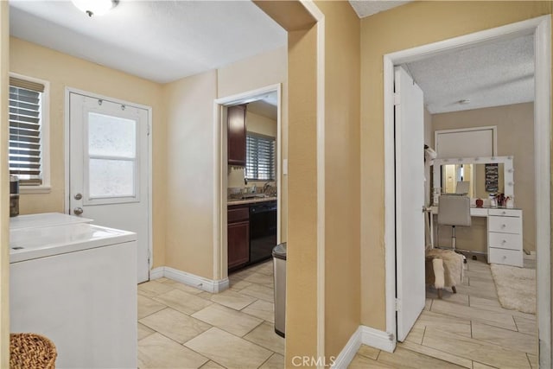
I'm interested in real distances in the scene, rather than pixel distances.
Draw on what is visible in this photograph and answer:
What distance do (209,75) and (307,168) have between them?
7.10ft

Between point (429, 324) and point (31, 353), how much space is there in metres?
2.62

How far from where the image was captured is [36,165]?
250cm

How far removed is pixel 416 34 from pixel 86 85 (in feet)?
10.2

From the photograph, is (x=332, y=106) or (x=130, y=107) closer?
(x=332, y=106)

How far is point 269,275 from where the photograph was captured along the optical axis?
141 inches

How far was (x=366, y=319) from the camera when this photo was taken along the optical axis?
2.03 meters

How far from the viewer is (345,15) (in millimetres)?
1808

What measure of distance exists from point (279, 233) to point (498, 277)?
2.94m

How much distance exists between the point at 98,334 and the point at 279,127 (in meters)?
1.96

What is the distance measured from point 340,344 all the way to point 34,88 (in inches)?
130

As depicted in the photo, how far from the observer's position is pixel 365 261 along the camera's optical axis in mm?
2045

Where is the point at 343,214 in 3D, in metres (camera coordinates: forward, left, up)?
(1.78, -0.44, -0.20)

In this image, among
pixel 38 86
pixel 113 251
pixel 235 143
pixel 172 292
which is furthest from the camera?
pixel 235 143

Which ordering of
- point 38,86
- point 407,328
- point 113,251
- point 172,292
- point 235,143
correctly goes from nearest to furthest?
point 113,251 → point 407,328 → point 38,86 → point 172,292 → point 235,143

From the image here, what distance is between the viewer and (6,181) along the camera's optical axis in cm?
52

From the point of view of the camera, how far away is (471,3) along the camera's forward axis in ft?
5.53

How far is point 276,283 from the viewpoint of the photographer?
2.07 m

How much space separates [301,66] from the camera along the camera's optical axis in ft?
5.00

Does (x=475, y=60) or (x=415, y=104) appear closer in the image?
(x=415, y=104)

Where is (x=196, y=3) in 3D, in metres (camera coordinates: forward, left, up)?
(1.90, 0.56, 1.27)

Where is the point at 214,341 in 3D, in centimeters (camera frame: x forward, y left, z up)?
(207, 47, -120)

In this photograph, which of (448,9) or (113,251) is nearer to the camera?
(113,251)
